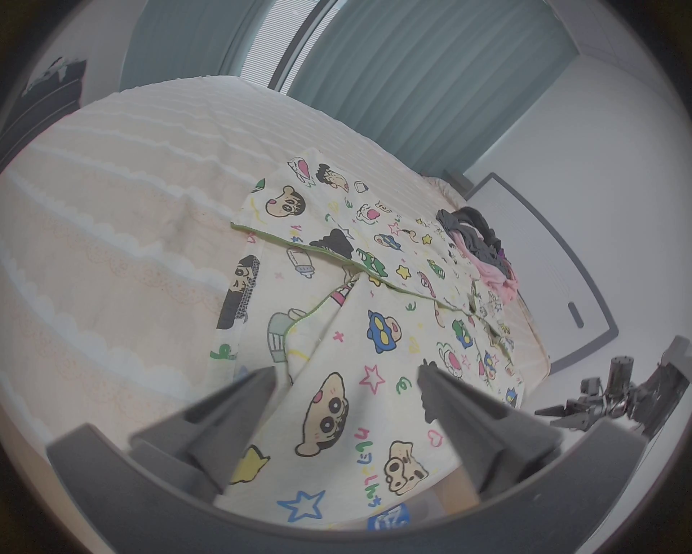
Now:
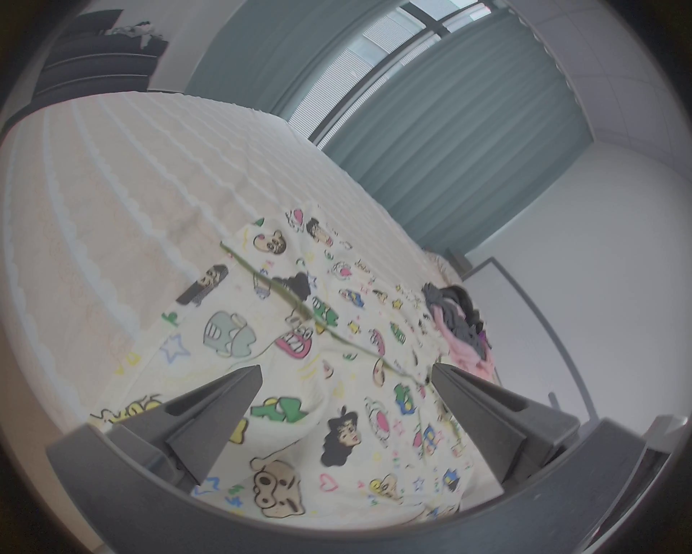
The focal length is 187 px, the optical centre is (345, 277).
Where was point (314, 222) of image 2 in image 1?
[324, 168]
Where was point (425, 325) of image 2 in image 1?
[454, 254]
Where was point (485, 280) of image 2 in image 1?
[489, 197]
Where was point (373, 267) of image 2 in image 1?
[390, 206]
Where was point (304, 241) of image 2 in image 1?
[321, 193]
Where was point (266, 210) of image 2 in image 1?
[263, 172]
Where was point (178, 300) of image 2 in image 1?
[220, 324]
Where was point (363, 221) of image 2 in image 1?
[360, 158]
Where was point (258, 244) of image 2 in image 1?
[272, 210]
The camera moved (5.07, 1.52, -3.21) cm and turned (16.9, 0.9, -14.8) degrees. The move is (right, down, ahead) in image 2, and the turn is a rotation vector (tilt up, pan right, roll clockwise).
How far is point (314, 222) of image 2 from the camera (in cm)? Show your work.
Match in image 1: (324, 168)
Lens distortion: too large to triangulate
Depth ≈ 33.3 cm
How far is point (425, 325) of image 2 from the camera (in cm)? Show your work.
Match in image 1: (454, 254)
Lens distortion: too large to triangulate
Depth ≈ 47.1 cm
